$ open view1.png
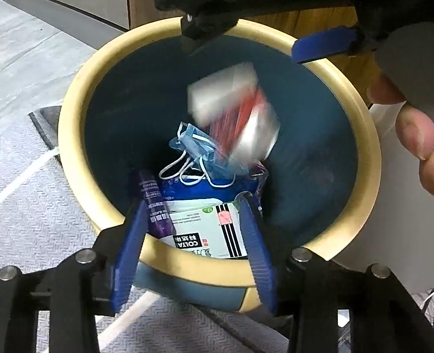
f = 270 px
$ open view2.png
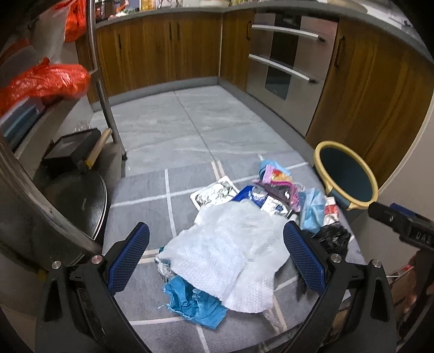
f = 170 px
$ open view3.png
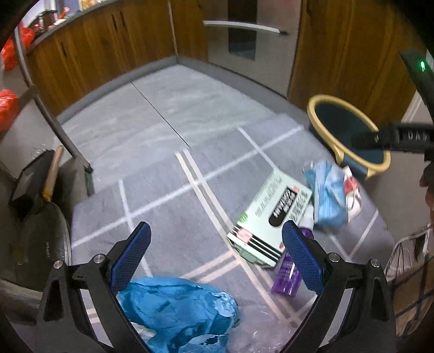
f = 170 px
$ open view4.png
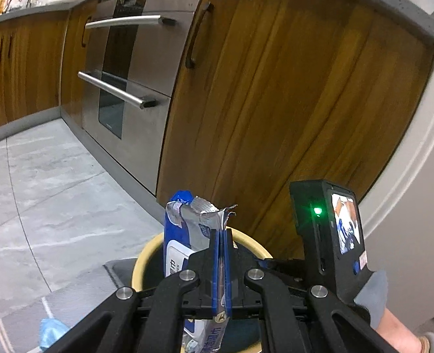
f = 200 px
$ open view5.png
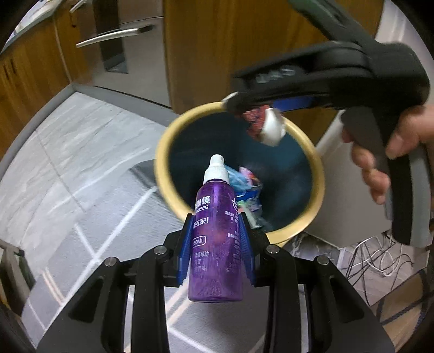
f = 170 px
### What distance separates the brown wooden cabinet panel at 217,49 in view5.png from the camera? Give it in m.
0.284 m.

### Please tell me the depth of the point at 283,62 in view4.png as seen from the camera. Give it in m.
0.278 m.

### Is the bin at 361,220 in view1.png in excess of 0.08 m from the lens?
Yes.

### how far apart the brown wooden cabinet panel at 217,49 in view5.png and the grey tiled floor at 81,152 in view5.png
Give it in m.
0.659 m.

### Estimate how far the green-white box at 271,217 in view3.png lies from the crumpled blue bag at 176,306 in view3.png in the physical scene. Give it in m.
0.160 m.

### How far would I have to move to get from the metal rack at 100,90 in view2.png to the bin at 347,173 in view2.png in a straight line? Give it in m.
0.980 m.

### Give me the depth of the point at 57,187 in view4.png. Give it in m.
0.627 m.

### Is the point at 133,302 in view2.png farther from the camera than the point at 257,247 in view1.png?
Yes.

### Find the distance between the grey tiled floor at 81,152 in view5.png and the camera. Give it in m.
0.545 m.

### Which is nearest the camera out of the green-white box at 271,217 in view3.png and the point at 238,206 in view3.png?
The green-white box at 271,217 in view3.png.

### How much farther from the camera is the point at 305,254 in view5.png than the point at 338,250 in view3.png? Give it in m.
0.228 m.

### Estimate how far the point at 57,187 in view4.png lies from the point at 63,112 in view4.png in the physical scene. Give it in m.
0.683 m.

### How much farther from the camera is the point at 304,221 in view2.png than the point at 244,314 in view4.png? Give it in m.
0.217 m.

